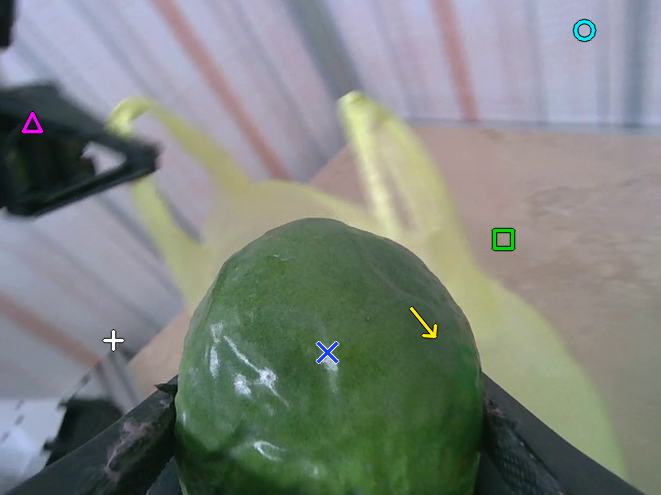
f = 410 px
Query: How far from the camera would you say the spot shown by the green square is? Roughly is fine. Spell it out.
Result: five hundred thirty millimetres
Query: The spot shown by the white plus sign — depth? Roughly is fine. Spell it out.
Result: seven hundred seventy-five millimetres
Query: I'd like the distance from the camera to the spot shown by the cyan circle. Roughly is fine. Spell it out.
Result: five hundred forty-three millimetres
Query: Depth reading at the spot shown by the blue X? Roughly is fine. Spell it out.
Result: seventy-one millimetres
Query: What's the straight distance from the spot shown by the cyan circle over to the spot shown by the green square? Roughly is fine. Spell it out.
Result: three hundred five millimetres
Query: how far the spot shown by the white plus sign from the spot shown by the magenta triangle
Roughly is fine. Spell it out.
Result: six hundred seventy-five millimetres
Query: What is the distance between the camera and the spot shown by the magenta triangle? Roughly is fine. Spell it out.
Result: two hundred four millimetres
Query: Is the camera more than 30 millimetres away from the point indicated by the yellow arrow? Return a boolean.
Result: true
